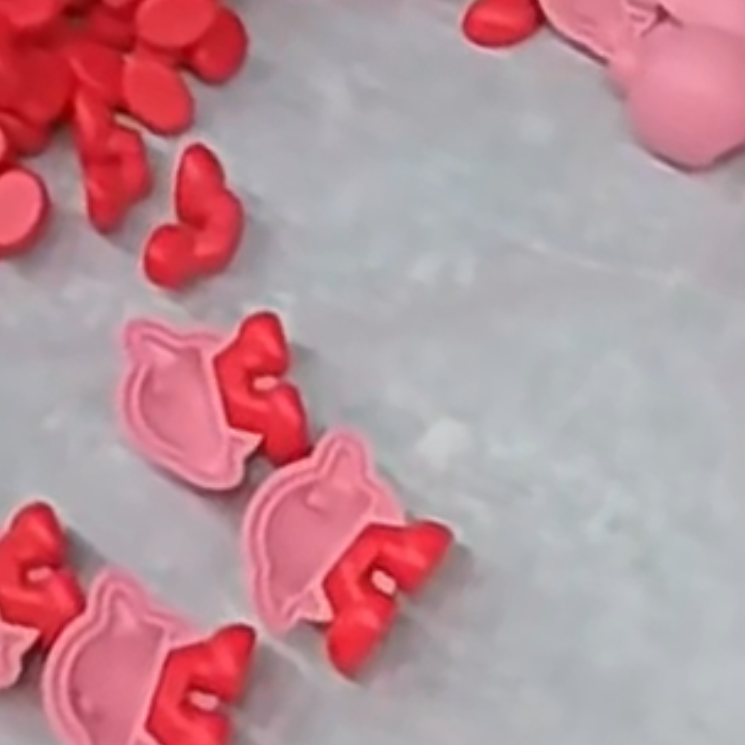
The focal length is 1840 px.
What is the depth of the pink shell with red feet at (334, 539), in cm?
33.8
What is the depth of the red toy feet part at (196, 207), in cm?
38.4
